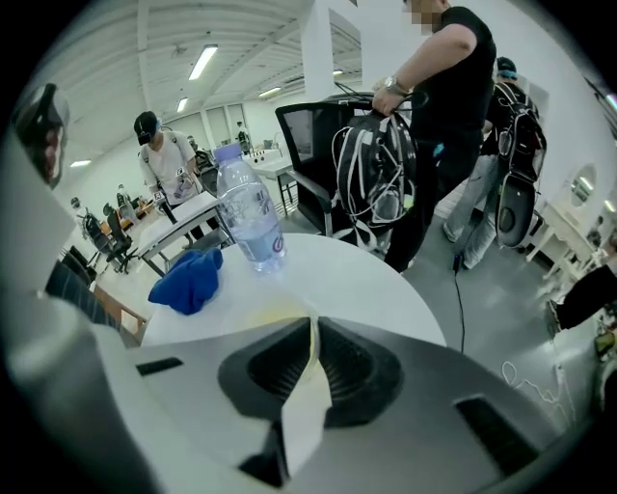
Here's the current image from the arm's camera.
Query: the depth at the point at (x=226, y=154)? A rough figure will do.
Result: It's roughly 5 inches from the lens.
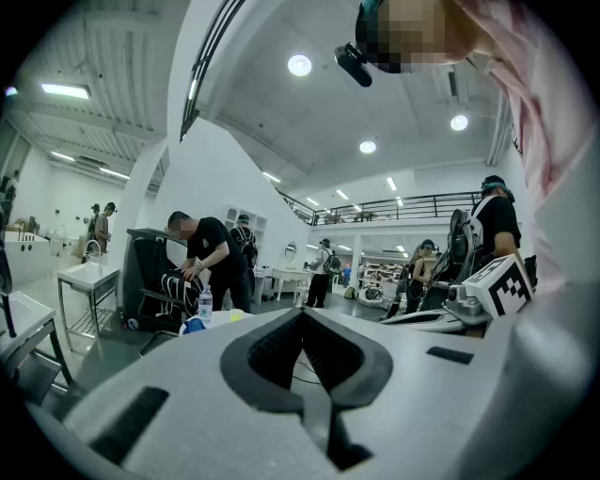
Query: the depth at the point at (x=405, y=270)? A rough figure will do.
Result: It's roughly 73 inches from the lens.
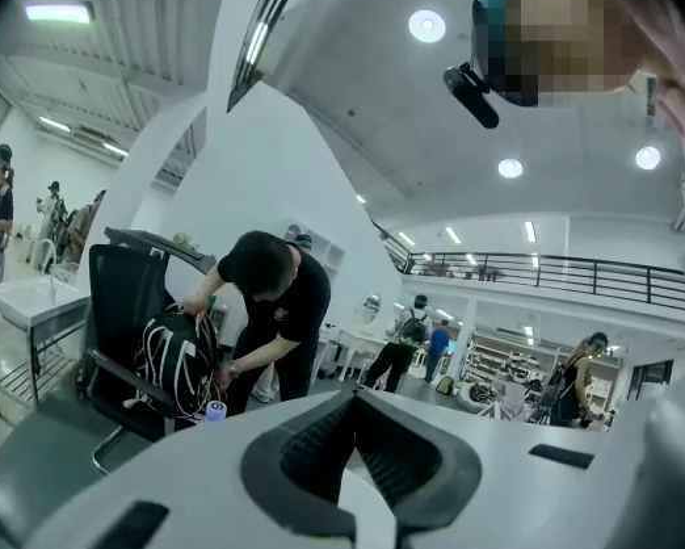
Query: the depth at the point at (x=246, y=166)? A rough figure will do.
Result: It's roughly 87 inches from the lens.
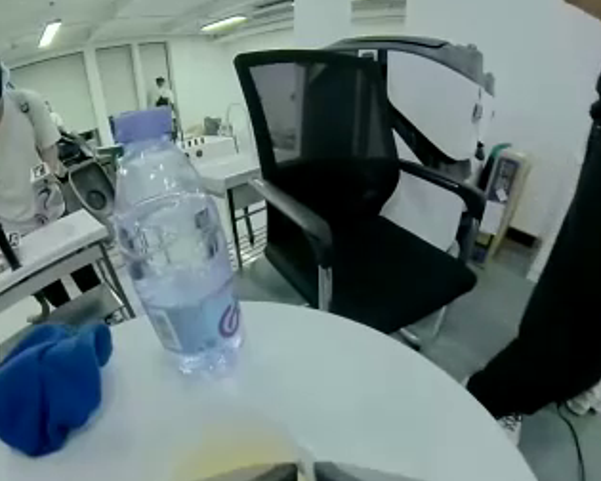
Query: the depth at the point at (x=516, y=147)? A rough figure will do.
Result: It's roughly 68 inches from the lens.
